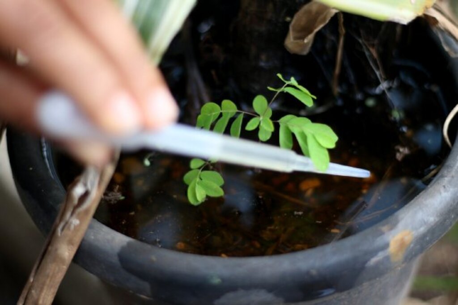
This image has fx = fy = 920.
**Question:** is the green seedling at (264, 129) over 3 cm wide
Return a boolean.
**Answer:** true

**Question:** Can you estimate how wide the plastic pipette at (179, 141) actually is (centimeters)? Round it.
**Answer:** approx. 1 cm

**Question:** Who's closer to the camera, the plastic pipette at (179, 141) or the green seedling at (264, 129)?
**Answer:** the plastic pipette

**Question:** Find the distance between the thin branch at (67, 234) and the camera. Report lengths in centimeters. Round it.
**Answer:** approx. 44 cm

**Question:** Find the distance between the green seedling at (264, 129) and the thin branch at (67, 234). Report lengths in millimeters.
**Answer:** approx. 123 mm

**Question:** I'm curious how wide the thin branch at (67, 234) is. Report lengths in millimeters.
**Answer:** approx. 15 mm

